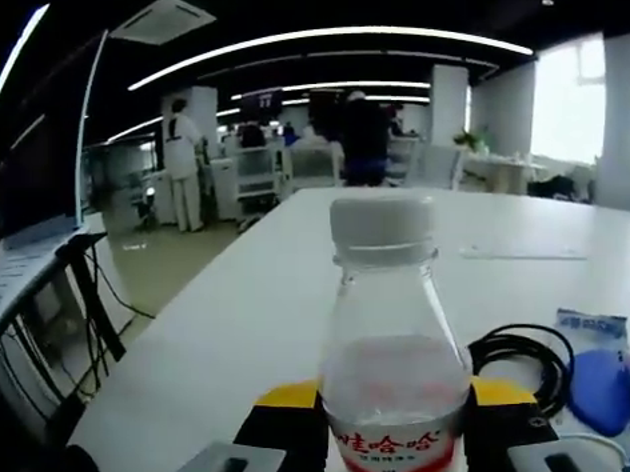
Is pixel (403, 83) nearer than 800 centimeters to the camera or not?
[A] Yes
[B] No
A
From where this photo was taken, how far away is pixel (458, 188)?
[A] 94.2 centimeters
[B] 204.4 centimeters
B
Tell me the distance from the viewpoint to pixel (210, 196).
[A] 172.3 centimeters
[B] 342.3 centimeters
B
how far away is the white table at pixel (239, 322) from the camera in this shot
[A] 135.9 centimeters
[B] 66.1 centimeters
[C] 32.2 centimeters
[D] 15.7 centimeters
C
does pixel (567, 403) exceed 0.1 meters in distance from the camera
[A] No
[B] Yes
B
